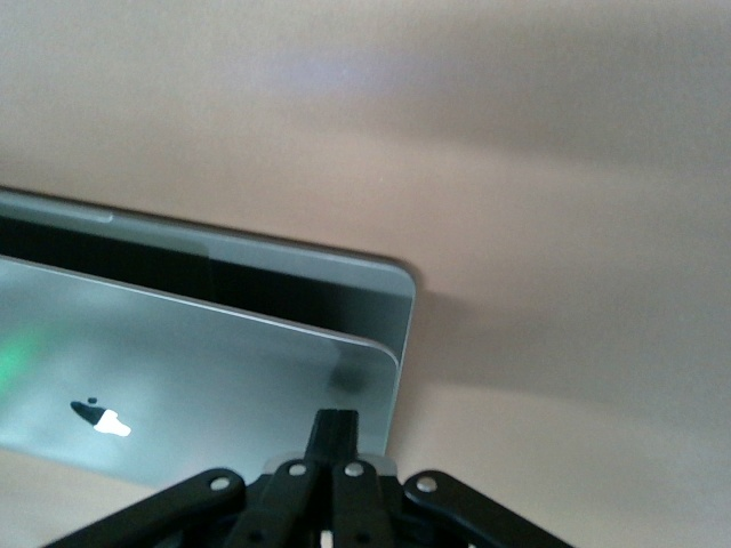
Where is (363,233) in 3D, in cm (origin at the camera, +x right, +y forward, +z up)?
(-0.2, 17.0, 1.6)

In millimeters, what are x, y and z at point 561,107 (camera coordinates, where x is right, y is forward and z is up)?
(59, 134, 51)

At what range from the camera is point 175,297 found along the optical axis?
161 mm

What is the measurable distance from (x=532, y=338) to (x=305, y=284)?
96 mm

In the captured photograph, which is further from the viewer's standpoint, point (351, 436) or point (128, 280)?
point (128, 280)

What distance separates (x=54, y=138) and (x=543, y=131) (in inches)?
7.26

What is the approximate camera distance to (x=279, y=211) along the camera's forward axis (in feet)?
0.565

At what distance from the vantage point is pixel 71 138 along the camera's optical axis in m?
0.173

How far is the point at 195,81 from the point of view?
151 millimetres

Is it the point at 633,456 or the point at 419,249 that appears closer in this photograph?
the point at 419,249

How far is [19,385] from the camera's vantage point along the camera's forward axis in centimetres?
22.7

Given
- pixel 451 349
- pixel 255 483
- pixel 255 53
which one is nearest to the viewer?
pixel 255 483

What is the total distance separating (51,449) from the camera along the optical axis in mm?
277

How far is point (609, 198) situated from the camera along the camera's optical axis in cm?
14.5

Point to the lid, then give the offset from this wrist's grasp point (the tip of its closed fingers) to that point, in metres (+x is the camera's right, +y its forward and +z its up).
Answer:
(182,377), offset (-0.070, 0.027, 0.016)

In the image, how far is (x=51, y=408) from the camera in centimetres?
23.7

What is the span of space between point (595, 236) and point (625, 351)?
55 mm

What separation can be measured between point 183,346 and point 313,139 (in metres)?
0.096
